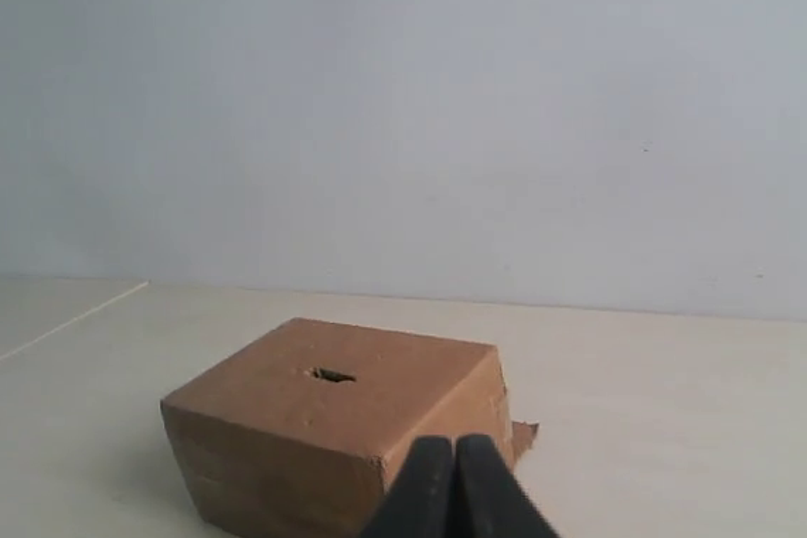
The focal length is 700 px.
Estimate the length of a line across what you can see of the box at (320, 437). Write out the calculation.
Physical size ≈ 24.9 cm
Opposite edges: (195, 507), (488, 344)
Size in pixels = √((488 - 195)² + (507 - 344)²) = 335 px
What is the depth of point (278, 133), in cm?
84.6
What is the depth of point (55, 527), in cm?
55.3
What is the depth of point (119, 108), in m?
0.951
